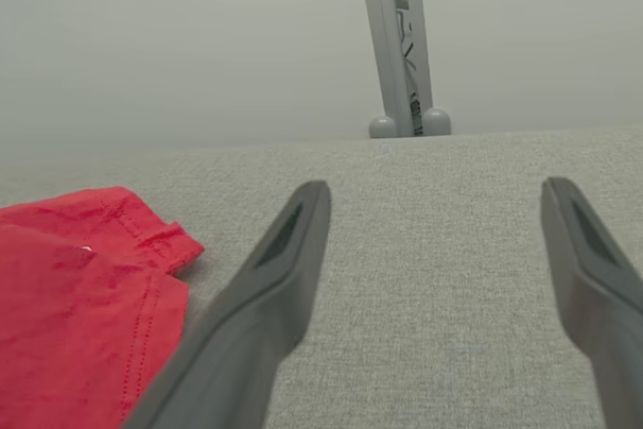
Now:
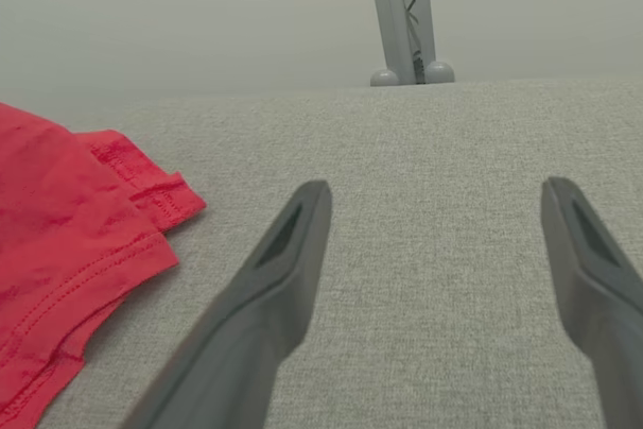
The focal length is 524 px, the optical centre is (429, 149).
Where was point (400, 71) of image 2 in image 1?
[398, 117]
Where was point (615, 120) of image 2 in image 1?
[604, 177]
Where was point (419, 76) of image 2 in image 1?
[416, 121]
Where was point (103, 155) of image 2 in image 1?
[112, 212]
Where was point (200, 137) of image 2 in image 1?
[206, 191]
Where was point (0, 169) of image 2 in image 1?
[21, 232]
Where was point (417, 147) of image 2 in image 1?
[415, 203]
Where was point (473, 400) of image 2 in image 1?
out of view
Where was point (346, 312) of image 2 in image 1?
[348, 372]
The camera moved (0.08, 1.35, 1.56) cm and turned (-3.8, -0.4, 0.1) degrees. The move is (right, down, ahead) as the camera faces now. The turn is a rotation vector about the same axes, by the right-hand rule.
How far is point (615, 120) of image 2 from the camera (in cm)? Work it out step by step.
Same point in image 1: (604, 177)
Lens distortion: small
Corrected for the turn = (604, 177) rotated by (3.8, 0.4, -0.1) degrees = (608, 142)
Parallax in y = 142 − 120 = 22 px
Pixels from centre = 142 − 149 = -7 px
Depth = (focal length × move down − pixels from centre × move ahead) ÷ parallax = (524 × 1.35 − (-7) × 1.56) ÷ 22 = (707.4 − (-10.92)) ÷ 22 = 718.32 ÷ 22 = 32.7 cm
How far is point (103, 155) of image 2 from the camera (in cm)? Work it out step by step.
Same point in image 1: (112, 212)
Lens distortion: small
Corrected for the turn = (112, 212) rotated by (3.8, 0.4, -0.1) degrees = (119, 177)
Parallax in y = 177 − 155 = 22 px
Pixels from centre = 177 − 149 = 28 px
Depth = (focal length × move down − pixels from centre × move ahead) ÷ parallax = (524 × 1.35 − 28 × 1.56) ÷ 22 = (707.4 − 43.68) ÷ 22 = 663.72 ÷ 22 = 30.2 cm
